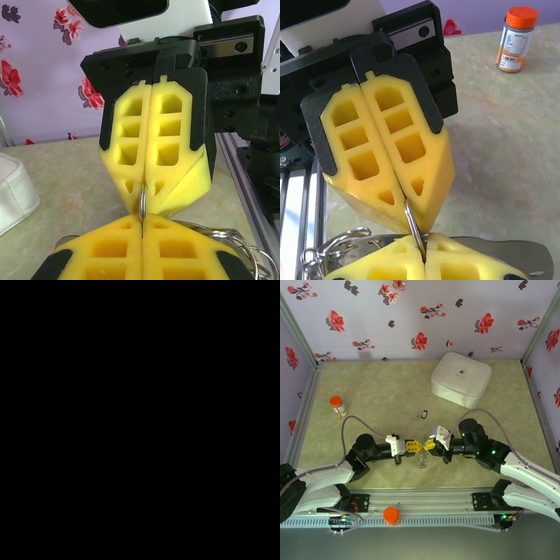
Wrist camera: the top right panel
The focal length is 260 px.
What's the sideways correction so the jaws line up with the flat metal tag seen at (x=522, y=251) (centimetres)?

11.2 cm right

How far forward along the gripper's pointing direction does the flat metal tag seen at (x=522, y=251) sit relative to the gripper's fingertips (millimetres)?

138 mm

